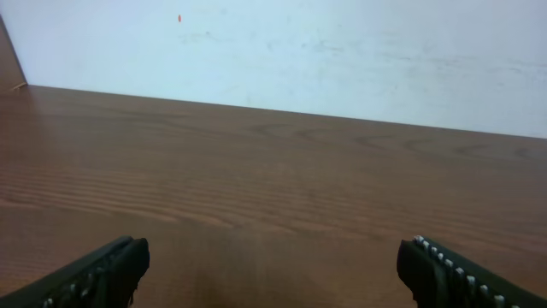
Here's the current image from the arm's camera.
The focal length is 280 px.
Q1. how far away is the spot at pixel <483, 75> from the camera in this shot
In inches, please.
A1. 21.8 in

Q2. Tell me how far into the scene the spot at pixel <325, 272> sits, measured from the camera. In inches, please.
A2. 11.0 in

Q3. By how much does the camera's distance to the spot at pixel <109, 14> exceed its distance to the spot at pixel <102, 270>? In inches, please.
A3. 18.2 in

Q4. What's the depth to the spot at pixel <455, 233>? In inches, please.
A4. 13.6 in

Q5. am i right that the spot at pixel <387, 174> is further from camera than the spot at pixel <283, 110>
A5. No

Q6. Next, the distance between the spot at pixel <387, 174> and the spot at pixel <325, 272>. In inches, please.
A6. 8.8 in

